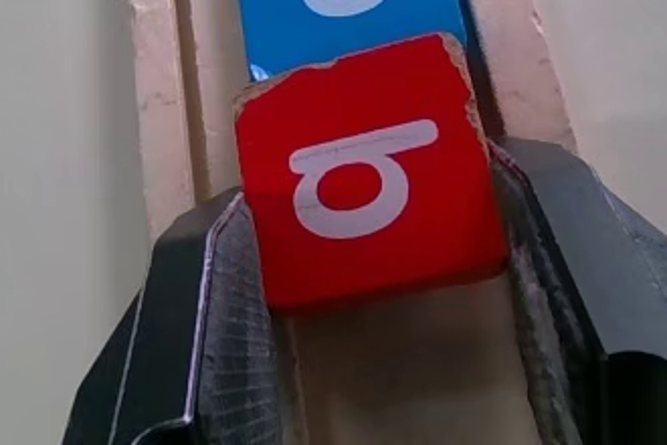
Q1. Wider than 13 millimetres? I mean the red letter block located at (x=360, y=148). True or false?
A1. true

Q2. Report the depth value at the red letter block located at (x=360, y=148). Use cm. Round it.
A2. About 10 centimetres.

